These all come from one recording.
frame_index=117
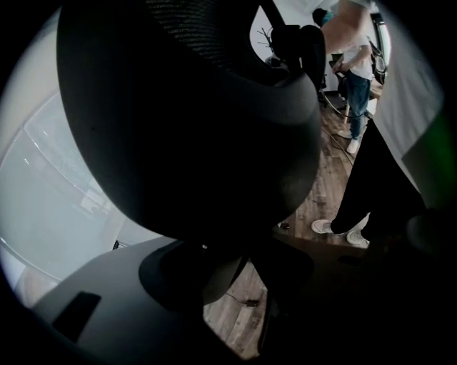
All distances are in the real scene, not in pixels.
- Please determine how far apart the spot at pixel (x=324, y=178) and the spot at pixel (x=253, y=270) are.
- Roughly 117.3 centimetres
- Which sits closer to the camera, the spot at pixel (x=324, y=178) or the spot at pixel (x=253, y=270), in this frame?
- The spot at pixel (x=253, y=270)
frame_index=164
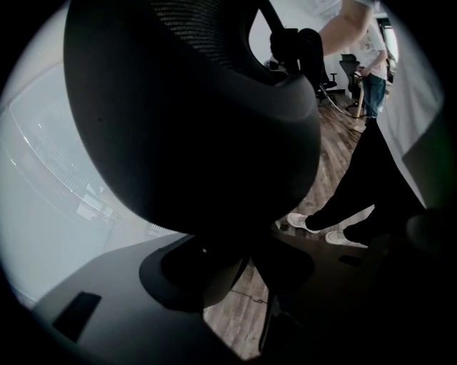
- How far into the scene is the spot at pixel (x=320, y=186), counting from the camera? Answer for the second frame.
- Roughly 92.7 centimetres
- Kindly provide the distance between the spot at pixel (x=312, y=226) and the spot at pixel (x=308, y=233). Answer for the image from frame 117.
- Roughly 7.4 centimetres
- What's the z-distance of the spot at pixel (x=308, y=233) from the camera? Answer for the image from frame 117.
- Roughly 75.5 centimetres
